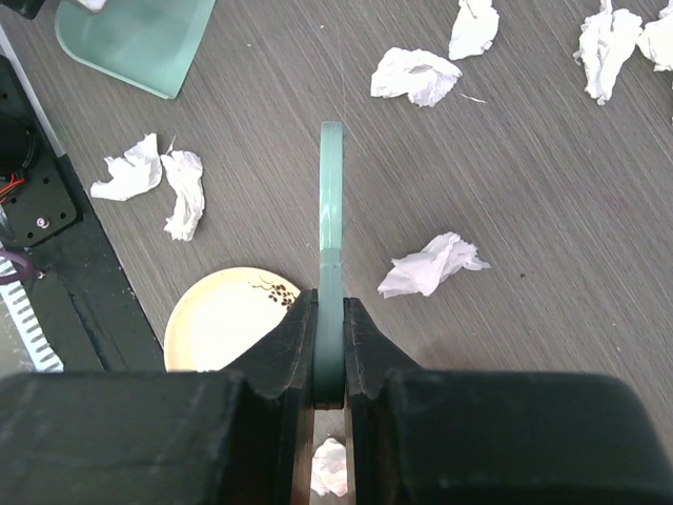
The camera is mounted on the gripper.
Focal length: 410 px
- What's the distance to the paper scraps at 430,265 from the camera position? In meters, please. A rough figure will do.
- 0.36 meters
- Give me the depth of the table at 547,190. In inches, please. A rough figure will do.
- 14 inches
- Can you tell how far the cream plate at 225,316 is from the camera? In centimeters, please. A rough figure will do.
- 39 centimeters
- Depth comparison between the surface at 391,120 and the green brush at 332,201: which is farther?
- the surface at 391,120
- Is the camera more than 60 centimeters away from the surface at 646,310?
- no
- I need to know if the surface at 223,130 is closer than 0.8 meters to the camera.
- yes
